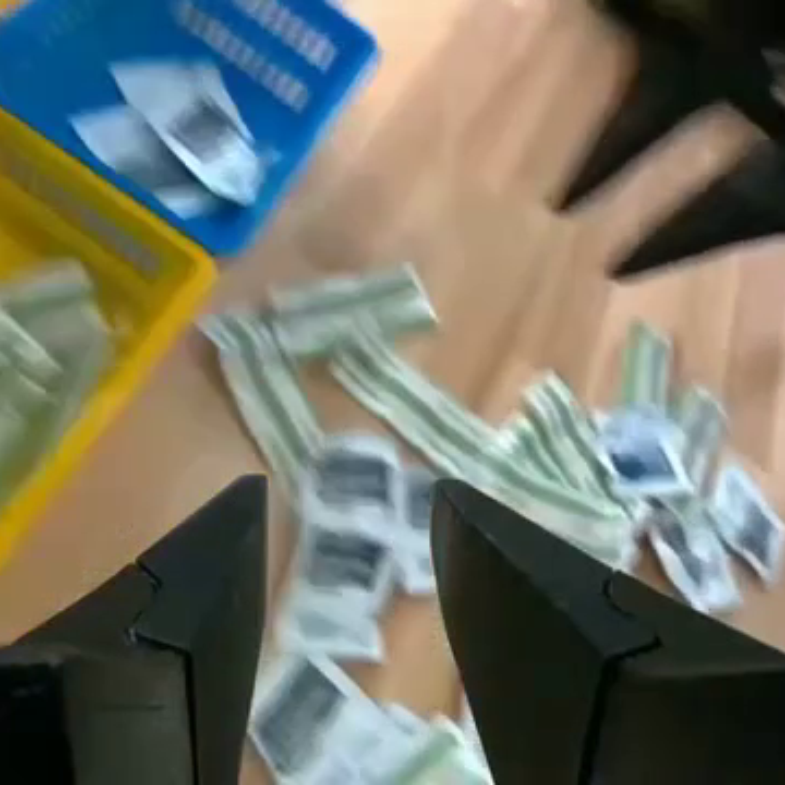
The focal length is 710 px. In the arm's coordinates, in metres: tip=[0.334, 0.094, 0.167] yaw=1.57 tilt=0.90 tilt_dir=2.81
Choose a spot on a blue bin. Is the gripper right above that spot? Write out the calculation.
Blue bin: pixel (293, 53)
Spot straight below the gripper: (146, 657)
Gap right in the image ≈ 0.032 m
Gap up in the image ≈ 0.267 m
Image right, in the arm's axes = (cos(yaw), sin(yaw)) = (cos(1.57), sin(1.57)) = (0.001, 1.000)
Image up, in the arm's axes = (-sin(yaw), cos(yaw)) = (-1.000, 0.001)
Move = gap right × image right + gap up × image up = 0.032 × (0.001, 1.000) + 0.267 × (-1.000, 0.001) = (-0.267, 0.032) m
New position = tip + move = (0.334, 0.094) + (-0.267, 0.032) = (0.067, 0.126) m
Distance to move = √((-0.267)² + 0.032²) = 0.269 m
Lined up (within 0.02 m)? 0.269 ≥ 0.02, so no
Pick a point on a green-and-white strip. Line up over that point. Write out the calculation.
Green-and-white strip: pixel (646, 347)
Spot straight below the gripper: (146, 657)
Gap right in the image ≈ 0.264 m
Gap up in the image ≈ 0.179 m
Image right, in the arm's axes = (cos(yaw), sin(yaw)) = (cos(1.57), sin(1.57)) = (0.001, 1.000)
Image up, in the arm's axes = (-sin(yaw), cos(yaw)) = (-1.000, 0.001)
Move = gap right × image right + gap up × image up = 0.264 × (0.001, 1.000) + 0.179 × (-1.000, 0.001) = (-0.179, 0.264) m
New position = tip + move = (0.334, 0.094) + (-0.179, 0.264) = (0.155, 0.358) m
Distance to move = √((-0.179)² + 0.264²) = 0.319 m
Lined up already (within 0.02 m)? 0.319 ≥ 0.02, so no
